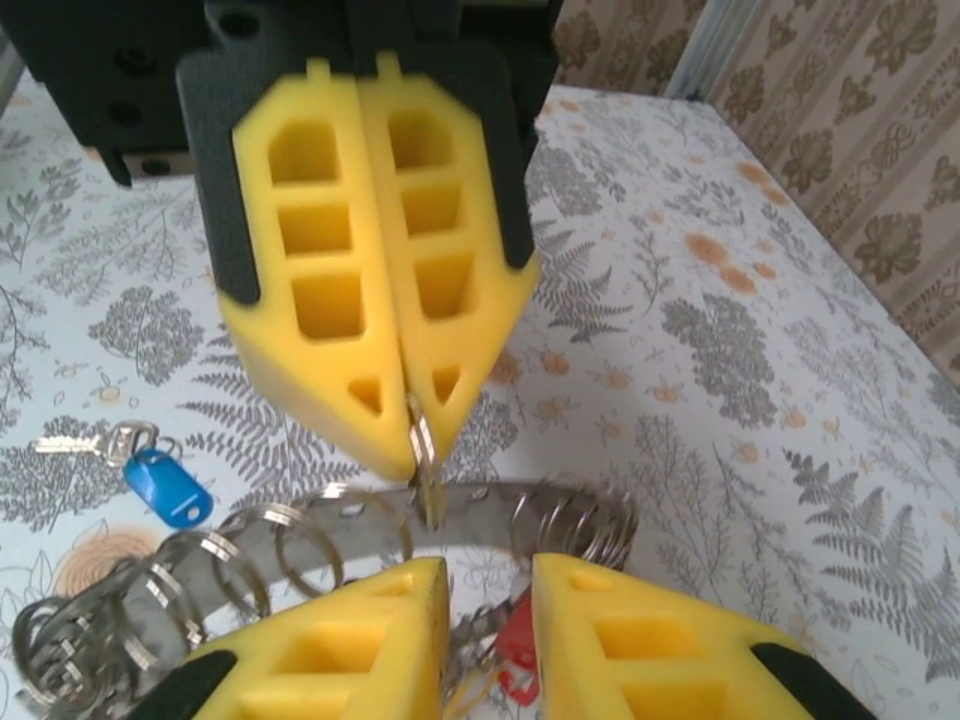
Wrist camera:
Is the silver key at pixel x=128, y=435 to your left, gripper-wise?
Yes
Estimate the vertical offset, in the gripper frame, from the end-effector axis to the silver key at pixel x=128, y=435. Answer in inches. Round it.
Down 3 inches
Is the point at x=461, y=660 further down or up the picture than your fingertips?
Down
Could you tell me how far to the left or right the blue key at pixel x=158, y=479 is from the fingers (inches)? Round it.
Left 6 inches
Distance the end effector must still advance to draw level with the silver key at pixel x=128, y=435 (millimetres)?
About 180 millimetres
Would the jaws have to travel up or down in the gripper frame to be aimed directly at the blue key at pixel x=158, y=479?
Down
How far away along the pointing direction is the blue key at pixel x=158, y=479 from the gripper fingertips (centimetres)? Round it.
About 16 centimetres
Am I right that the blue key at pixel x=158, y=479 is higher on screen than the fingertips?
Yes
